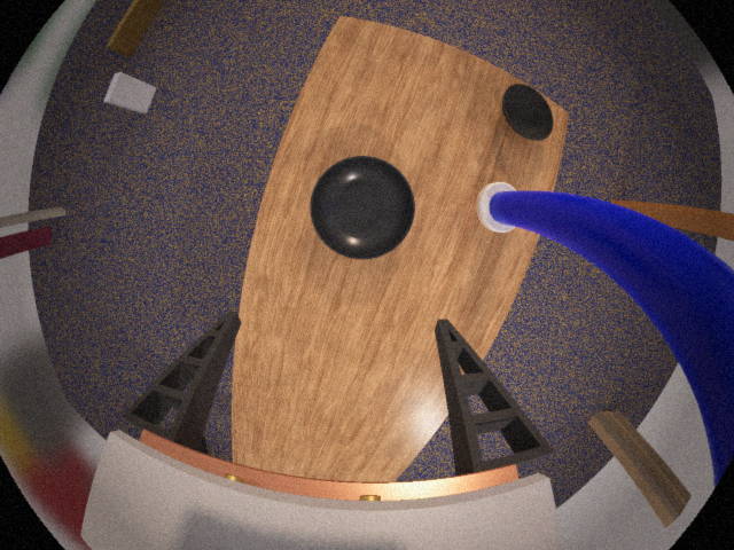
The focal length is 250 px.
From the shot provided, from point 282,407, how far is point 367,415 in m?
0.203

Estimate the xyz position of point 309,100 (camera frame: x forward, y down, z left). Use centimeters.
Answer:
(36.6, -30.8, 10.2)

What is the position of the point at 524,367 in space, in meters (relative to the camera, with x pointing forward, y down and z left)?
(1.258, 0.557, -0.951)

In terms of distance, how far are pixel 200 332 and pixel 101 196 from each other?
129.8cm

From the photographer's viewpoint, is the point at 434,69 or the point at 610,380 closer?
the point at 434,69

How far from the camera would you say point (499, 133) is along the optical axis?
0.372 meters

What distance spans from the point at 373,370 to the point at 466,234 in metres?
0.321

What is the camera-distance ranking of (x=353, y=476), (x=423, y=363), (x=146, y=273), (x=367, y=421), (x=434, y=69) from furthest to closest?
(x=146, y=273) > (x=353, y=476) > (x=367, y=421) > (x=423, y=363) > (x=434, y=69)

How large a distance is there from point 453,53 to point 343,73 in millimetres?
216

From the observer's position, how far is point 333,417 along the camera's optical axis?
0.531 m

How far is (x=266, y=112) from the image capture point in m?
0.951

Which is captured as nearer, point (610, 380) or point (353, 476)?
point (353, 476)

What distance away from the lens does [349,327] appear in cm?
46.9

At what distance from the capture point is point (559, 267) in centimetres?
110.3

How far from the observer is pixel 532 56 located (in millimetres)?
808

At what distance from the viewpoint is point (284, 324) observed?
47.2cm

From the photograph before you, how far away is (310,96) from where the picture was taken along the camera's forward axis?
1.196ft
